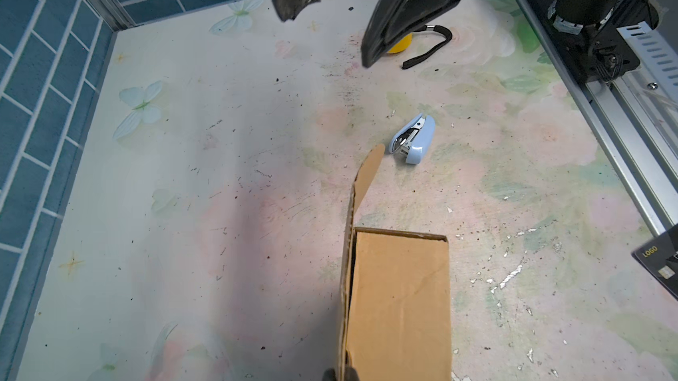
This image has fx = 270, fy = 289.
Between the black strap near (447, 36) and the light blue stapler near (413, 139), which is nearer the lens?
The light blue stapler
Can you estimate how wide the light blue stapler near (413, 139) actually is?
Approx. 3.8cm
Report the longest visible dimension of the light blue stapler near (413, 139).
Approx. 5.6cm
